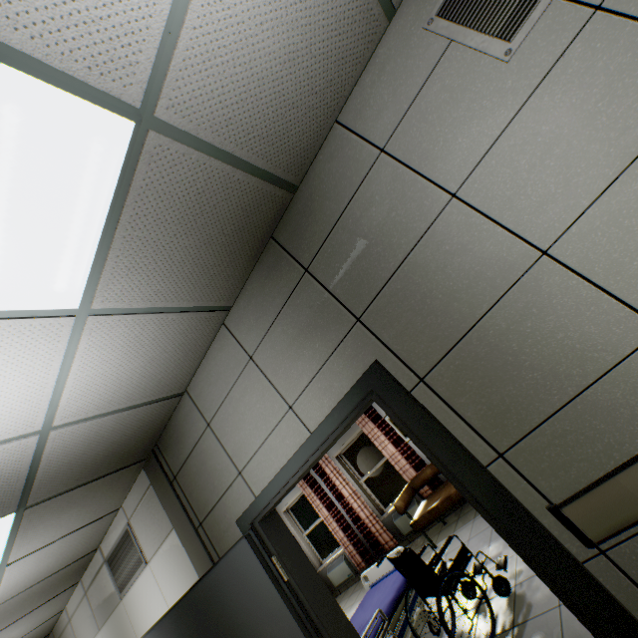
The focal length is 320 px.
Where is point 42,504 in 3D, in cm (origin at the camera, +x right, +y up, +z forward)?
(-224, -151, 258)

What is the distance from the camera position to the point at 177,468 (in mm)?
3014

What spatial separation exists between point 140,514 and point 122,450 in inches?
46.0

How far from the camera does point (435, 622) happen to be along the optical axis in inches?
144

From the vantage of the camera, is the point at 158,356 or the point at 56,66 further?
the point at 158,356

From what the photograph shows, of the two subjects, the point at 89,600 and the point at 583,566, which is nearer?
the point at 583,566

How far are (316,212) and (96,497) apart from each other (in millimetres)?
3419

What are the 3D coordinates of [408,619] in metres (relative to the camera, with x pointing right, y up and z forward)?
(0.94, -3.16, 3.36)

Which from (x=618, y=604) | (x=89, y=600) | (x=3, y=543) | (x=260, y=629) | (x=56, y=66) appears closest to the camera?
(x=56, y=66)

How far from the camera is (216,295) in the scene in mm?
2250

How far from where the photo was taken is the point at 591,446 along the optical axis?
133 cm

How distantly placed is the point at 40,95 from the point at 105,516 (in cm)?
414

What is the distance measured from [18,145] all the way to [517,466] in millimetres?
2341

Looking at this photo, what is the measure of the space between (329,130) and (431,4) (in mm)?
732

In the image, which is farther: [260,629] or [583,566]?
[260,629]

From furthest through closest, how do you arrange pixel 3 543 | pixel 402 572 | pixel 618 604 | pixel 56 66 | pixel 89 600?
1. pixel 89 600
2. pixel 402 572
3. pixel 3 543
4. pixel 618 604
5. pixel 56 66

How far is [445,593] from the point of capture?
3176 mm

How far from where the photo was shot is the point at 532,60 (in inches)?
54.1

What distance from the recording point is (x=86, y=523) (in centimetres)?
336

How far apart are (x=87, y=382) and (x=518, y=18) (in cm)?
294

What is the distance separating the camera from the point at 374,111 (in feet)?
5.82

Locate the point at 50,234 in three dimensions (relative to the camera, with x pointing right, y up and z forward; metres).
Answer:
(-1.10, 0.35, 1.31)

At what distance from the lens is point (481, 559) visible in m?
4.17
